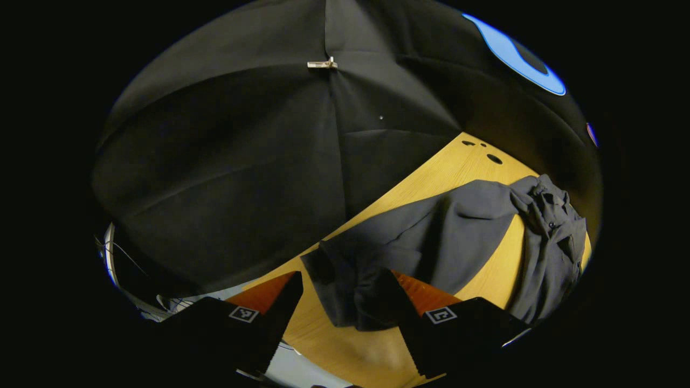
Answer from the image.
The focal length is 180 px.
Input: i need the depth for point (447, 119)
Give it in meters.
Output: That's 0.48 meters.
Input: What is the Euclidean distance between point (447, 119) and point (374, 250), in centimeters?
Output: About 59 centimeters.
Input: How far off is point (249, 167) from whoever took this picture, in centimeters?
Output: About 45 centimeters from the camera.
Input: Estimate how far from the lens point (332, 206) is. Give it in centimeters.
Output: That's 72 centimeters.
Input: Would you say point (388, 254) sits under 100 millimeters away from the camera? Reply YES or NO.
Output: NO
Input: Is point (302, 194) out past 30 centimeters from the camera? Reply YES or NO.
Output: YES
